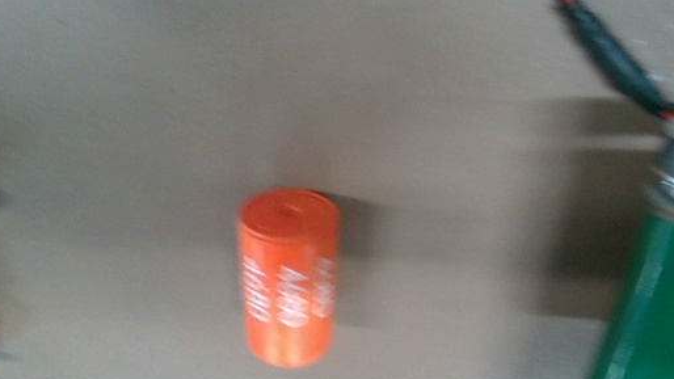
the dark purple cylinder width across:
Not found
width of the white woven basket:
Not found
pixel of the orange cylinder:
(289,276)
